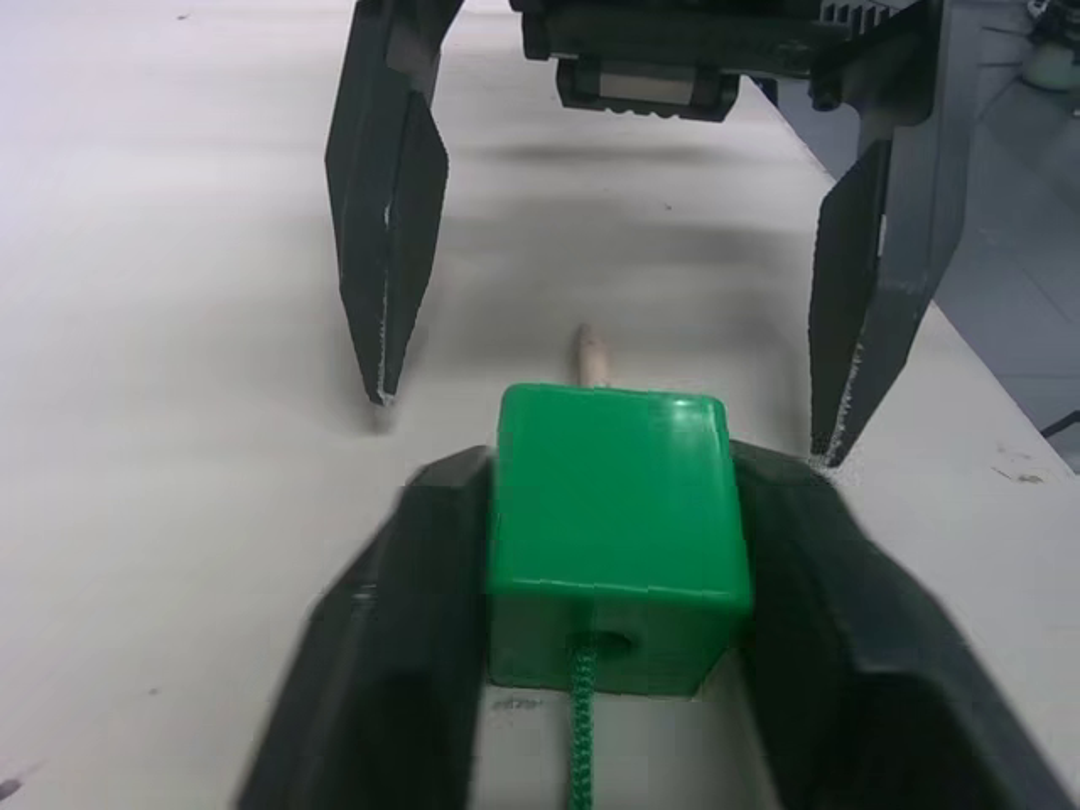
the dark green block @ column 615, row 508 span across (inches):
1.1
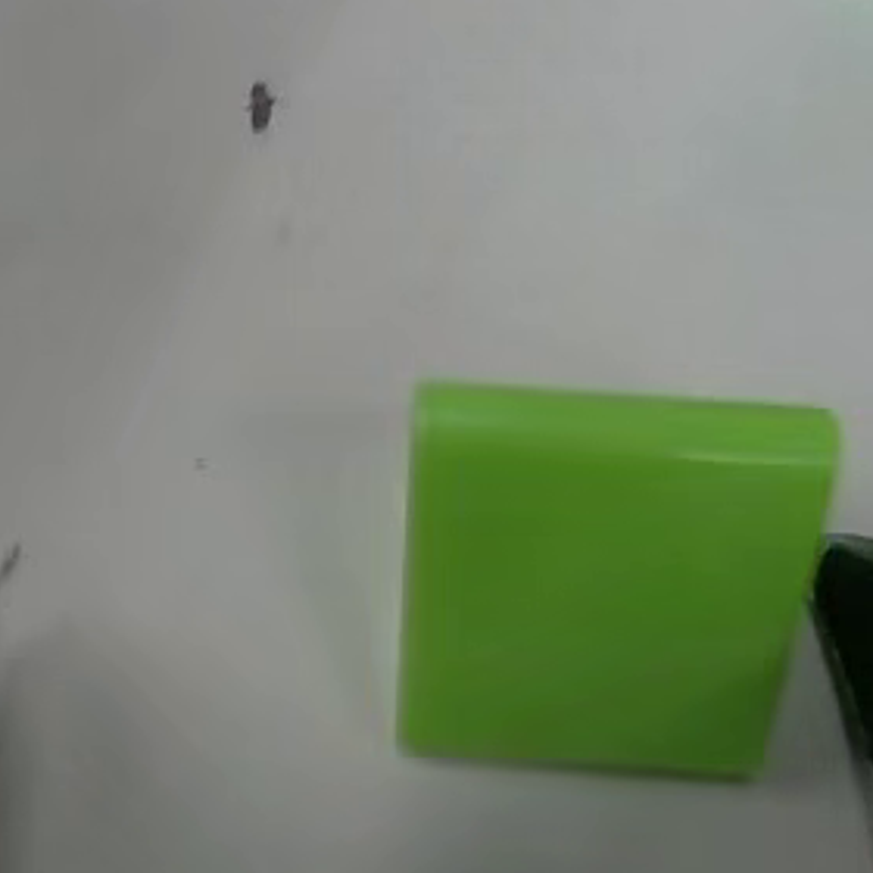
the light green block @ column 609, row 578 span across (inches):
1.1
